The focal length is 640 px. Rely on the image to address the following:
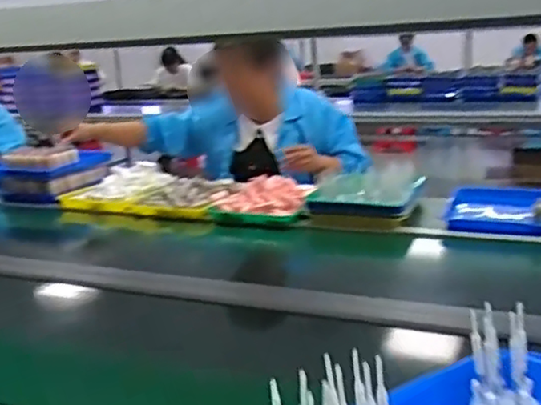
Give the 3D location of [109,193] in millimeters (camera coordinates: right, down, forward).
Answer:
(-434, -25, 1723)

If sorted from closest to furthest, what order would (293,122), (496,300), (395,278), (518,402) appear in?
(518,402), (496,300), (395,278), (293,122)

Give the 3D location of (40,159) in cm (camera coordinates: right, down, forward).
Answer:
(-63.7, -11.9, 176.9)

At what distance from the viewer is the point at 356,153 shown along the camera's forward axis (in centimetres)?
179.8

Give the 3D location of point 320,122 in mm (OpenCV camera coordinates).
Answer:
(143, -226, 1820)

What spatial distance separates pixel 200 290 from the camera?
1.163 meters

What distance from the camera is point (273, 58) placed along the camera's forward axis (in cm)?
171.7

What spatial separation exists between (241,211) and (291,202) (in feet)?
0.403

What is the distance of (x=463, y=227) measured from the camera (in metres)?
1.429

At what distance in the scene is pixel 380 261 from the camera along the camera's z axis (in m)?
1.645

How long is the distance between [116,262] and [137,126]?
428 millimetres

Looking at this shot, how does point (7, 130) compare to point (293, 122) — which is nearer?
point (293, 122)

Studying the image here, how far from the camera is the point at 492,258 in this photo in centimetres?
143.0

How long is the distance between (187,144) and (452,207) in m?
0.835

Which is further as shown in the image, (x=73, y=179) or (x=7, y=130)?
(x=7, y=130)

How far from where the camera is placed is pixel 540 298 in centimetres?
138.8

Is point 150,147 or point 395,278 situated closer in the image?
point 395,278

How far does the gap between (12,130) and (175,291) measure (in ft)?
4.595

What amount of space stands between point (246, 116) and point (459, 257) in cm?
71.4

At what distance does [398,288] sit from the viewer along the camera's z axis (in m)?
1.651

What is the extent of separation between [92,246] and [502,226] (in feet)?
3.895

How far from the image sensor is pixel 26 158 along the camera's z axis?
5.813 feet

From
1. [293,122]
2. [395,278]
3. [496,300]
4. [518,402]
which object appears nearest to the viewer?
[518,402]
